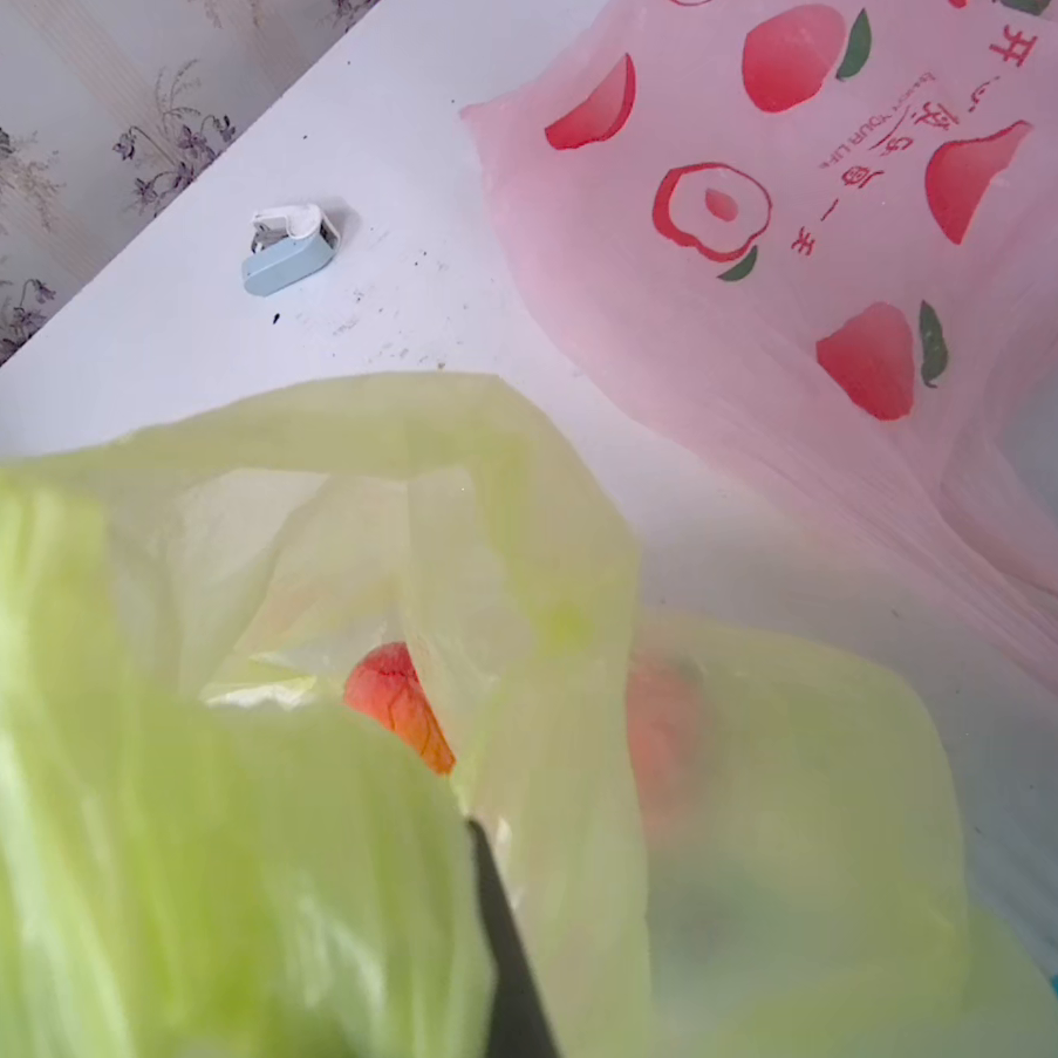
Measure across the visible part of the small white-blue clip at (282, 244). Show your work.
True span ≈ 6.3 cm
Edge pixels: (244, 264), (329, 222)
Apparent span = √((329 − 244)² + (264 − 222)²) = 95 px
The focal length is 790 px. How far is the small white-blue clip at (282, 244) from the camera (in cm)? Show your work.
Distance = focal length × true span ÷ apparent span = 790 × 6.3 ÷ 95 = 52.4 cm
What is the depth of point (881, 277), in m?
0.369
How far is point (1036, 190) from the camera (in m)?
0.359
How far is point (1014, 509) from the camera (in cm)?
31.2
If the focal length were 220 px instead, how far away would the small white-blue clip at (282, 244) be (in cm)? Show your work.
Distance = focal length × true span ÷ apparent span = 220 × 6.3 ÷ 95 = 14.6 cm
